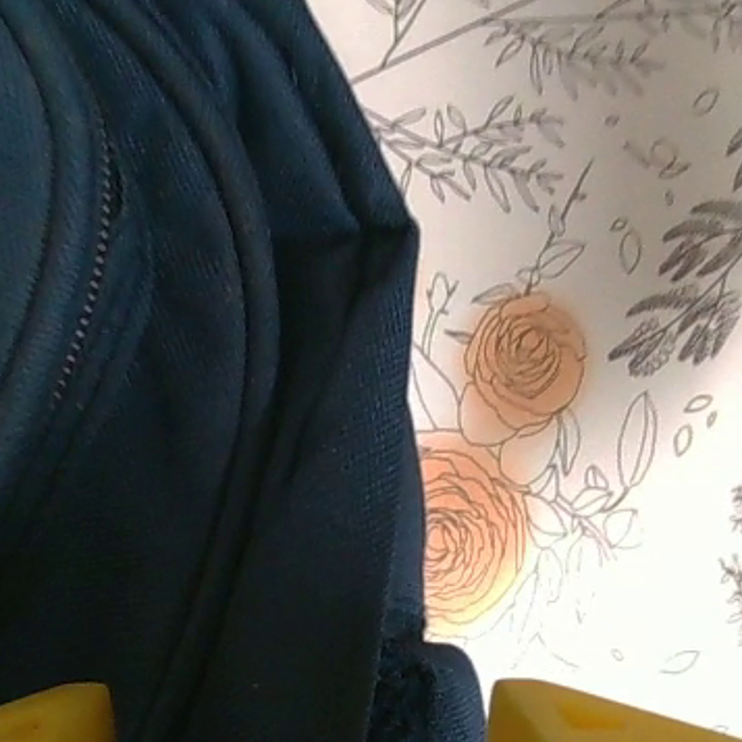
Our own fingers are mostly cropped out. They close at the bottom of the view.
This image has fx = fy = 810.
For the bag seen at 69,389, what's the left/right correction for the gripper?
3.2 cm left
Looking down the gripper's axis, how far ahead of the tips is the bag seen at 69,389?
about 3.4 cm
Self-check: in my camera frame, up or down to aim at the bag seen at 69,389?
up
